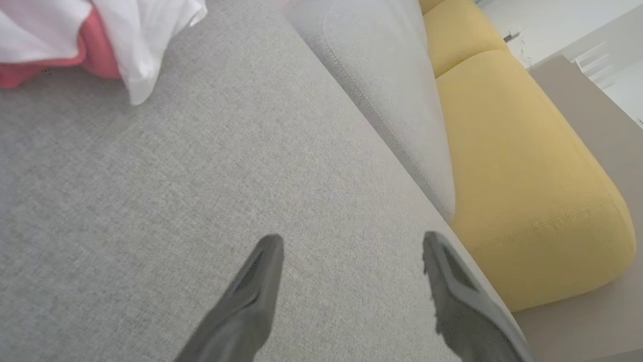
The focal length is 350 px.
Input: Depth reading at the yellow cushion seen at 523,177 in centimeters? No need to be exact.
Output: 83
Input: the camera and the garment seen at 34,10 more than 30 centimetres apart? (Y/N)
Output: N
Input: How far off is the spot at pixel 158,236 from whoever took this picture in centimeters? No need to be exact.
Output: 18
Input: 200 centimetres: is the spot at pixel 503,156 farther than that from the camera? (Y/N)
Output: N
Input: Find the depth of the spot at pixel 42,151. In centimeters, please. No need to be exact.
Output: 16
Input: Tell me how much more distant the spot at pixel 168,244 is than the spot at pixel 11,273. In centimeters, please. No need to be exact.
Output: 5
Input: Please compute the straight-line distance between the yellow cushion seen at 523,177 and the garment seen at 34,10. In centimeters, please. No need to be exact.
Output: 92
